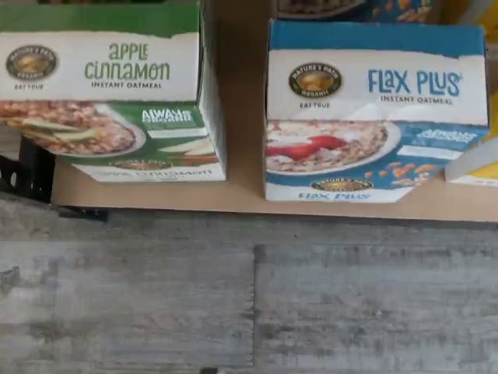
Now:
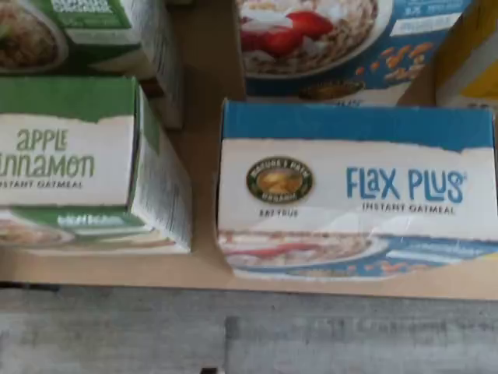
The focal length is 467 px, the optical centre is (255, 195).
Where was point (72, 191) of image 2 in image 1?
[154, 90]
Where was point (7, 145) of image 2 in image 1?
[101, 55]
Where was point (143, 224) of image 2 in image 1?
[203, 125]
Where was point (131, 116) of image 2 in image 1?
[196, 33]
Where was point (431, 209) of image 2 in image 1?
[434, 101]
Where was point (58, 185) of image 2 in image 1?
[143, 85]
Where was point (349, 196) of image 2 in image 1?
[370, 91]
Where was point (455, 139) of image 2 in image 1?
[453, 49]
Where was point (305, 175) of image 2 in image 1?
[335, 76]
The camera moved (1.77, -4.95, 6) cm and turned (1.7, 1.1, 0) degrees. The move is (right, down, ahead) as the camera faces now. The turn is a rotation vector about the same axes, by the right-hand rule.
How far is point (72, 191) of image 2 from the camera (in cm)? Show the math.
Same point in image 1: (154, 90)
Lens distortion: small
With the camera's turn undone = (154, 90) rotated by (-1.7, -1.1, 0) degrees = (145, 104)
Parallax in y = 104 - 191 = -87 px
Pixels from centre = 104 - 195 = -91 px
Depth = (focal length × move down - pixels from centre × move ahead) / parallax = (467 × (-4.95) - (-91) × 6) / (-87) = (-2311.65 - (-546)) / (-87) = -1765.65 / (-87) = 20.3 cm
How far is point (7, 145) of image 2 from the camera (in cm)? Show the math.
Same point in image 1: (101, 55)
Lens distortion: small
With the camera's turn undone = (101, 55) rotated by (-1.7, -1.1, 0) degrees = (92, 69)
Parallax in x = 92 - 7 = 85 px
Pixels from centre = 92 - 255 = -163 px
Depth = (focal length × move right - pixels from centre × move ahead) / parallax = (467 × 1.77 - (-163) × 6) / 85 = (826.59 - (-978)) / 85 = 1804.59 / 85 = 21.2 cm
